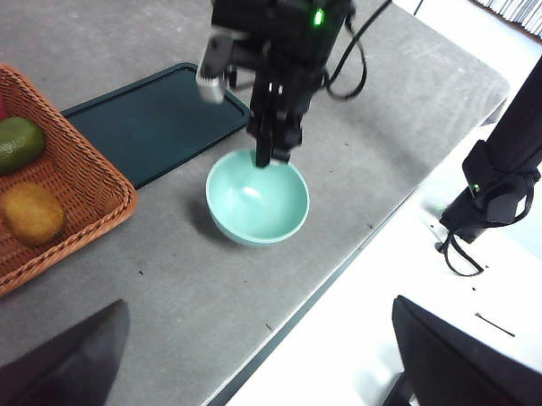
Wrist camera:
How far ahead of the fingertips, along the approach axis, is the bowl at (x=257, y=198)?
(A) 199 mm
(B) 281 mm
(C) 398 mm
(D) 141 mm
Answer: (C) 398 mm
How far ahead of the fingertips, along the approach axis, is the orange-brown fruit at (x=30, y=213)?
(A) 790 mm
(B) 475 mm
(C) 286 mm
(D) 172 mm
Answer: (C) 286 mm
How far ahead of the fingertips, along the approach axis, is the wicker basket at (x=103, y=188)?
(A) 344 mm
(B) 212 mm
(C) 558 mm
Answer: (A) 344 mm
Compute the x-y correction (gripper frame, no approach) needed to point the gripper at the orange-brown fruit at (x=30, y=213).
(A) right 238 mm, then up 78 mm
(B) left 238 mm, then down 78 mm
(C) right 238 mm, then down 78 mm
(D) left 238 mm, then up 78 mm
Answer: (B) left 238 mm, then down 78 mm
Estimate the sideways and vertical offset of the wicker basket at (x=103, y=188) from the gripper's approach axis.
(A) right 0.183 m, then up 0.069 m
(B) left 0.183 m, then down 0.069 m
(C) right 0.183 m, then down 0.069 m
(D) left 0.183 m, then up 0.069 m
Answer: (B) left 0.183 m, then down 0.069 m
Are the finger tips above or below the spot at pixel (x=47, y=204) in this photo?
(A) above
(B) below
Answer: (B) below
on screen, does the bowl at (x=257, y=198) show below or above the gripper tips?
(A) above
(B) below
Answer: (A) above
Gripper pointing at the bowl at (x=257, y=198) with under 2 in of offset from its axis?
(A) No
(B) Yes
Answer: (A) No
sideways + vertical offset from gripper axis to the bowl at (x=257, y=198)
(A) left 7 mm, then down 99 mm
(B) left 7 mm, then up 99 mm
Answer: (A) left 7 mm, then down 99 mm
